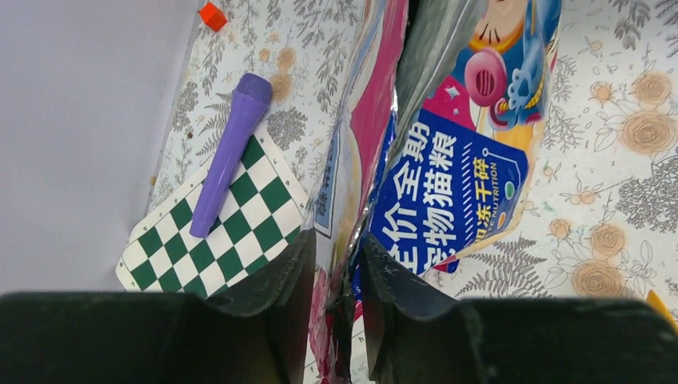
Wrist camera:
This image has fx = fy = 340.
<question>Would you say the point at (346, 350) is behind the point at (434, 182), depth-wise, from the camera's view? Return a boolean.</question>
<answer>false</answer>
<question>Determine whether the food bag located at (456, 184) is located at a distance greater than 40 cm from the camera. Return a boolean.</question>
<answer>false</answer>
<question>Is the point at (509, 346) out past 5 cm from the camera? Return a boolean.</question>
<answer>false</answer>
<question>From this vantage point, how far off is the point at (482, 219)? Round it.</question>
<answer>approx. 20 cm</answer>
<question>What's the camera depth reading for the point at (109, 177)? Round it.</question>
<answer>approx. 50 cm</answer>
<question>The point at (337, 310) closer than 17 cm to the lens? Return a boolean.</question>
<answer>true</answer>
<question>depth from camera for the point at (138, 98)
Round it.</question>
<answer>approx. 51 cm</answer>
